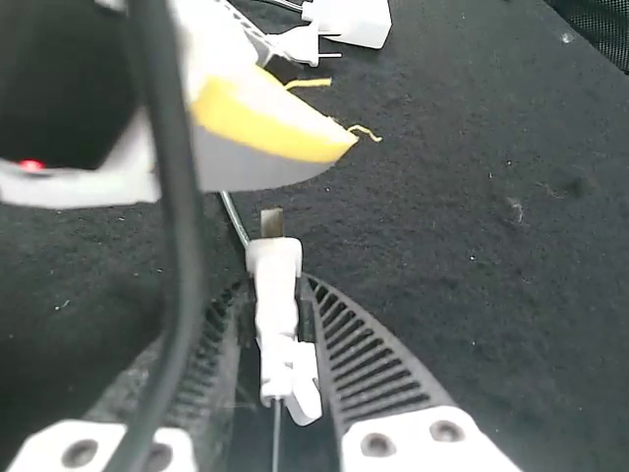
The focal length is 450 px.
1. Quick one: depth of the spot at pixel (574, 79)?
roughly 34.0 centimetres
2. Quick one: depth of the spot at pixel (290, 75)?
roughly 14.5 centimetres
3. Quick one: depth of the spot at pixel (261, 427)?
roughly 15.8 centimetres
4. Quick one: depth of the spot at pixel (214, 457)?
roughly 8.3 centimetres
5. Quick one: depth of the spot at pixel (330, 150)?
roughly 12.2 centimetres
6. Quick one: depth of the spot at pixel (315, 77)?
roughly 27.0 centimetres
